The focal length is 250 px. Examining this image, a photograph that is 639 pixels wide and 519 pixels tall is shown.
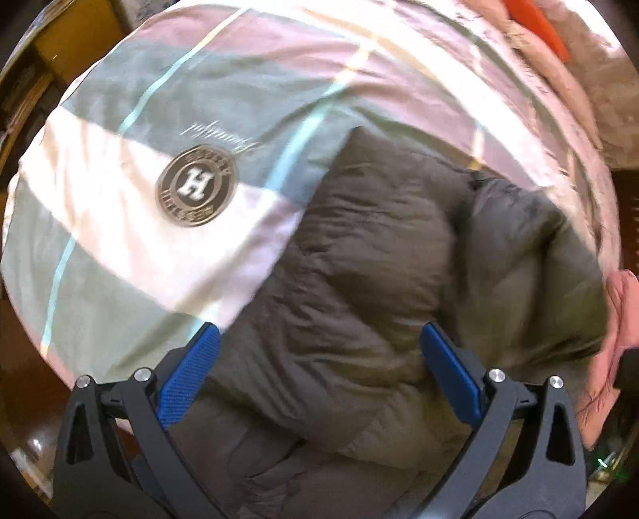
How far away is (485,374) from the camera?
6.6 centimetres

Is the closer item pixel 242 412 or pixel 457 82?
pixel 242 412

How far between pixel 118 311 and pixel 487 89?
0.603 meters

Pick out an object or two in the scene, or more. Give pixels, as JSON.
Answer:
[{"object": "dark grey-brown quilted puffer jacket", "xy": [383, 255]}, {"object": "pink garment", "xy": [615, 319]}]

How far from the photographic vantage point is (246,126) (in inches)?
8.34

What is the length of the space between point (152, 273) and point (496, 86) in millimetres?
590

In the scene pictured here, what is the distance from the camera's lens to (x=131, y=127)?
0.190 meters

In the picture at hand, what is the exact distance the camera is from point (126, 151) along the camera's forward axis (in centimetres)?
19.0

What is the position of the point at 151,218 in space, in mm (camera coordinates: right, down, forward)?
(-162, -35, 196)

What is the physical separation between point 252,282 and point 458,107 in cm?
33.6

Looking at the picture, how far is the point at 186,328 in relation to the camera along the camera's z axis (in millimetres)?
195

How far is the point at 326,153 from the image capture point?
0.708 feet

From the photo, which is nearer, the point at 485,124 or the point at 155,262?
the point at 155,262

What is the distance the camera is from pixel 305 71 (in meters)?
0.218

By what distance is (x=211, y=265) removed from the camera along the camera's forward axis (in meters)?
0.200

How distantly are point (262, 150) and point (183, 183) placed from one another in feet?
0.265

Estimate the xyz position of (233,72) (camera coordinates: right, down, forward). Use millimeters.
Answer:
(-98, -206, 209)
